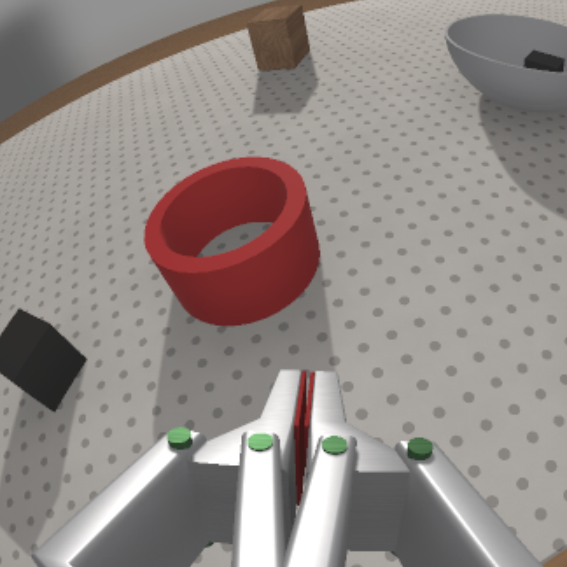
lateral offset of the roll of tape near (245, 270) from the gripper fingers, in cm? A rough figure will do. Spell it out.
left four centimetres

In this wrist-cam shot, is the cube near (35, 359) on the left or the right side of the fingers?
left

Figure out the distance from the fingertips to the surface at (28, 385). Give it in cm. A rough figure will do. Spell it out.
twenty centimetres

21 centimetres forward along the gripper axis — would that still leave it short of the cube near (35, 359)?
no

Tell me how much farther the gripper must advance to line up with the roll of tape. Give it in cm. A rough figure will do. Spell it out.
twelve centimetres

